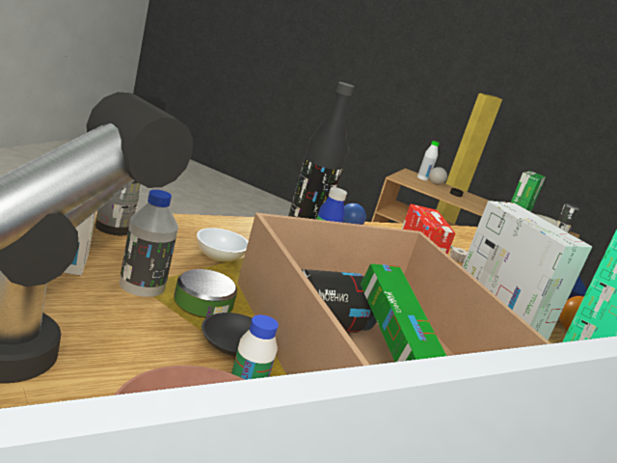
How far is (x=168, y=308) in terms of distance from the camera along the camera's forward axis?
875mm

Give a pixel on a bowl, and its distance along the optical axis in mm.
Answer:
[222,242], 1092 mm

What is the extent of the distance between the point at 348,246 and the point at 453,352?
23.1 centimetres

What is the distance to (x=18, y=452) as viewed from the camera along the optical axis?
22.3cm

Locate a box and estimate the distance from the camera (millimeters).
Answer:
(525,262), 973 millimeters

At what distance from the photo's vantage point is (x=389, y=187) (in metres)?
2.599

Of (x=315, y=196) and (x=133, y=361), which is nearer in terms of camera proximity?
(x=133, y=361)

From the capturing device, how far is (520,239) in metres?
0.983

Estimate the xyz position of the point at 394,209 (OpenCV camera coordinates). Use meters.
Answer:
(0.357, -0.090, 2.646)

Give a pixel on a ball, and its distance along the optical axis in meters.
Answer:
[354,214], 1.327 meters

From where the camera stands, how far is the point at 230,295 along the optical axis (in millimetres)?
882

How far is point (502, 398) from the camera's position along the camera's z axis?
1.236 ft

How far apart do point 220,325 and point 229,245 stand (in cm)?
26.1

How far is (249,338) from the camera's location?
710mm

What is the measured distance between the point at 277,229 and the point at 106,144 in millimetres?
372

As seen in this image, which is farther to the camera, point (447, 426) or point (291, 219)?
point (291, 219)

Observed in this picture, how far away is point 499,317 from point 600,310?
0.138 metres

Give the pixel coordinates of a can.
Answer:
(204, 292)

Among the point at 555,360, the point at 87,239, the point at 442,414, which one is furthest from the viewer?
the point at 87,239

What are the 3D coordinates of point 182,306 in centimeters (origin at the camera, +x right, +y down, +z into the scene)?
(-17.1, 10.2, 87.1)

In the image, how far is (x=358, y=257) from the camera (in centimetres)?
105.0
